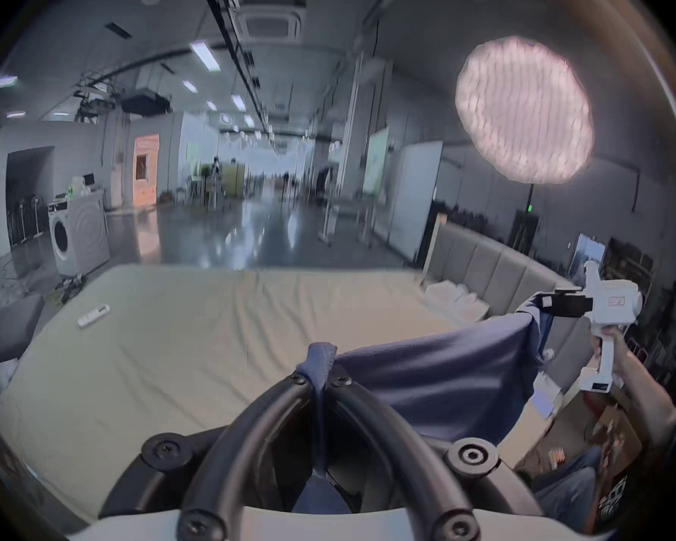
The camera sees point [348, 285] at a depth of 41 in.
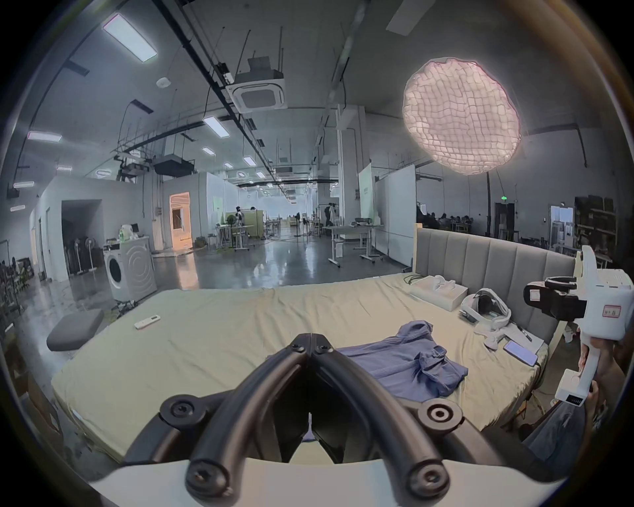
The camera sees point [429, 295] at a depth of 33 in.
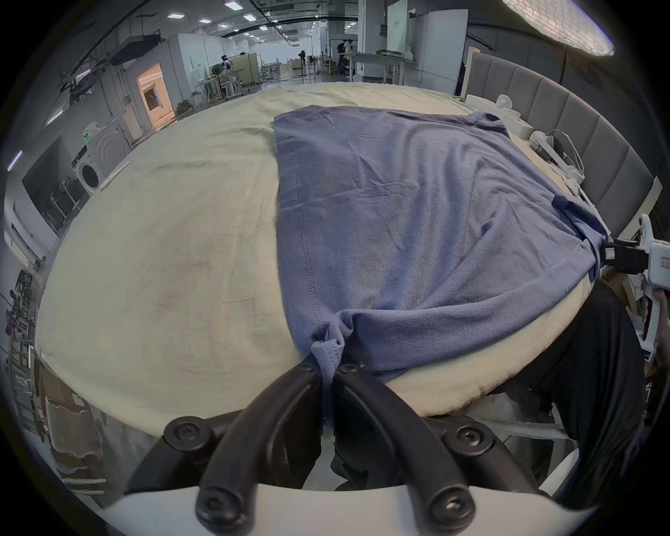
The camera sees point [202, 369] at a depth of 4 in.
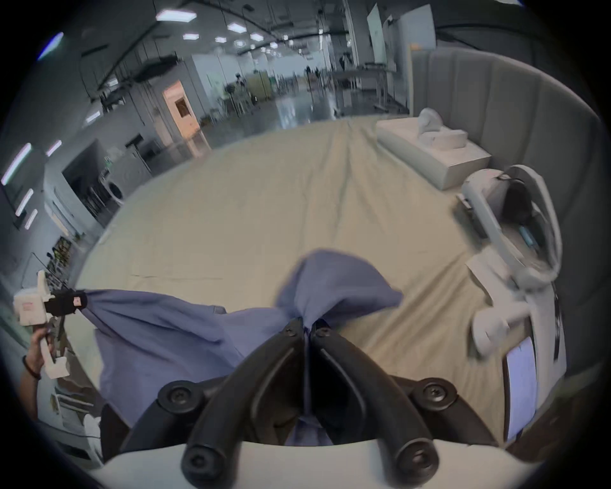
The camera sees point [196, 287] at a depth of 11 in.
